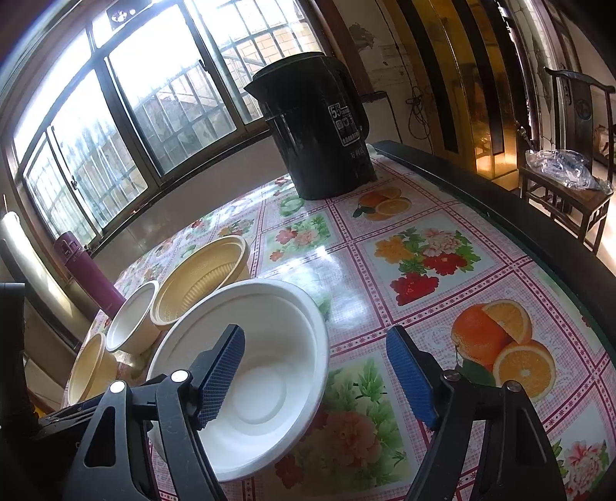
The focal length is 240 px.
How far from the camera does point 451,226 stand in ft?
0.71

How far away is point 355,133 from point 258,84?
17.1 cm

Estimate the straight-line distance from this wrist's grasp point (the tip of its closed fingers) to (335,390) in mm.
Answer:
53

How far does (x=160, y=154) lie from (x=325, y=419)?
1.56 metres

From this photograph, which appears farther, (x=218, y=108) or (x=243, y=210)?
(x=218, y=108)

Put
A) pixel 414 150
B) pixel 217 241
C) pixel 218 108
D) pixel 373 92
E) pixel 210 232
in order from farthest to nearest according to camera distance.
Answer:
1. pixel 218 108
2. pixel 373 92
3. pixel 210 232
4. pixel 414 150
5. pixel 217 241

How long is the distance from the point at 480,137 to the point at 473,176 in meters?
1.01

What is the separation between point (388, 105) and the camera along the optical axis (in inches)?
40.14

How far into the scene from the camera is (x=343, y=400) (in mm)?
137

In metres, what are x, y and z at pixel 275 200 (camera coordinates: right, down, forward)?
(-0.079, -0.131, 0.464)

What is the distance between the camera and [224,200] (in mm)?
1152

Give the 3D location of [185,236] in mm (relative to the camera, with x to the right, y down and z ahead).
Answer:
(-325, -73, 534)

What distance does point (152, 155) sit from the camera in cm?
106.3

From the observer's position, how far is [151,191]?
114.8cm

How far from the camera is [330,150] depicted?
1.087 ft

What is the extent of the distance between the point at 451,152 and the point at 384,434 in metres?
1.39

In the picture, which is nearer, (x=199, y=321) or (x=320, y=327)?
(x=320, y=327)

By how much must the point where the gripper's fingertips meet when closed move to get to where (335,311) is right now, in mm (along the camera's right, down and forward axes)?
(17, 3, 69)

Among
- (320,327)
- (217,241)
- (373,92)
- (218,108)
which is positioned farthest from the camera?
(218,108)

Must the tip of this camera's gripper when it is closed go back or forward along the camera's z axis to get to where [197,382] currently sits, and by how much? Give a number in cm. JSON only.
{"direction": "back", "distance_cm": 6.1}

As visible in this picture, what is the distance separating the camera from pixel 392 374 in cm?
13.8

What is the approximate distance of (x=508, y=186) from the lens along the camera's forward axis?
1033 millimetres

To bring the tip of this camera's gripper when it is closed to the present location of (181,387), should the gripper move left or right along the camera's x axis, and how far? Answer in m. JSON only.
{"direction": "left", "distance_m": 0.046}

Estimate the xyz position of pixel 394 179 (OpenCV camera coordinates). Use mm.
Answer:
(128, -138, 348)

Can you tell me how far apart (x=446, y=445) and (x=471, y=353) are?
0.348ft

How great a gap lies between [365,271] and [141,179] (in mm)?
1570
